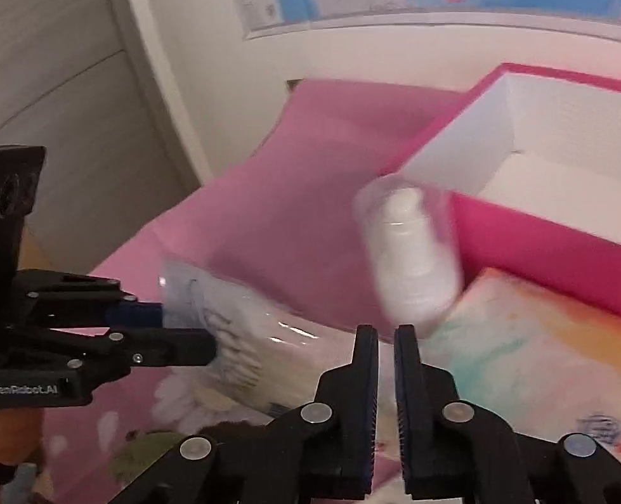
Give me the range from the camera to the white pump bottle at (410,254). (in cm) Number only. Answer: 17.6
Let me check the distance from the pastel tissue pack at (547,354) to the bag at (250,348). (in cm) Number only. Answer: 13.5
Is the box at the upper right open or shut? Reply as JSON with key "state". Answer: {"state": "open"}
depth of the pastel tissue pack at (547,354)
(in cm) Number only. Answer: 14.4
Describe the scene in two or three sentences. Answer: Black robot grippers reach over a surface covered with a pink cloth, and the one on the left is at a clear packet. A white bottle with a transparent cap stands near a pink box with a white interior. A pastel multicoloured pack lies in front of the box.
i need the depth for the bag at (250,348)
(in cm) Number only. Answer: 17.9
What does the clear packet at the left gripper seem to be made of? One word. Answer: Plastic
